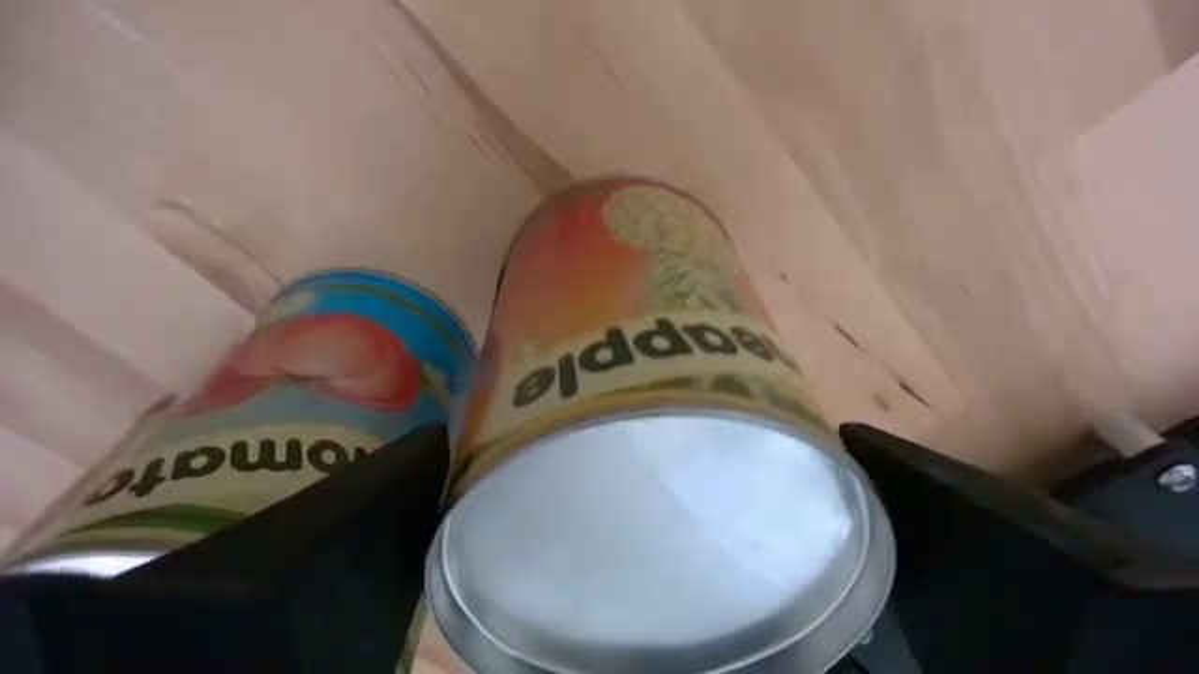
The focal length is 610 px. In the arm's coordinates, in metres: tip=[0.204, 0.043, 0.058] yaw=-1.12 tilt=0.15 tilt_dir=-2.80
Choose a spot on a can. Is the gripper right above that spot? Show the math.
Can: pixel (664, 542)
Spot straight below the gripper: (652, 443)
Offset right in the image ≈ 0.000 m
Offset up in the image ≈ -0.001 m
Image right, in the arm's axes = (cos(yaw), sin(yaw)) = (cos(-1.12), sin(-1.12)) = (0.436, -0.900)
Image up, in the arm's axes = (-sin(yaw), cos(yaw)) = (0.900, 0.436)
Move = offset right × image right + offset up × image up = 0.000 × (0.436, -0.900) + (-0.001) × (0.900, 0.436) = (-0.001, 0.000) m
Goal = tip + move = (0.204, 0.043) + (-0.001, 0.000) = (0.203, 0.043) m
Length of the move = √((-0.001)² + 0.000²) = 0.001 m
Lined up (within 0.02 m)? 0.001 < 0.02, so yes
